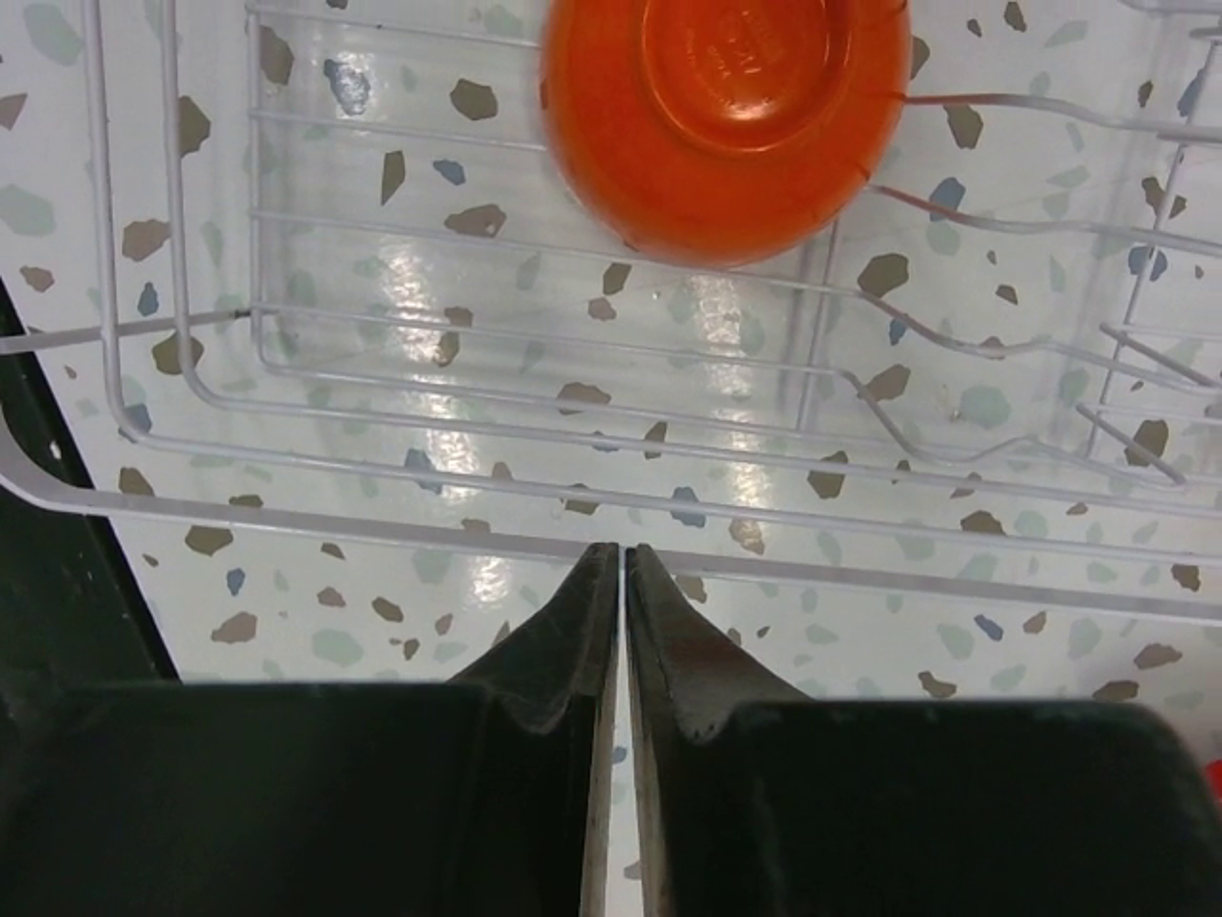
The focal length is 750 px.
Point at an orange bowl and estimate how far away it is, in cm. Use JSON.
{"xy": [718, 125], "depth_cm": 18.2}
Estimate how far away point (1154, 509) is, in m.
0.302
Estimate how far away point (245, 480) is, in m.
0.286
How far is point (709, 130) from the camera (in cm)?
18.2
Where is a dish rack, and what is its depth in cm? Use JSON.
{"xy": [799, 415], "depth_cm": 28.7}
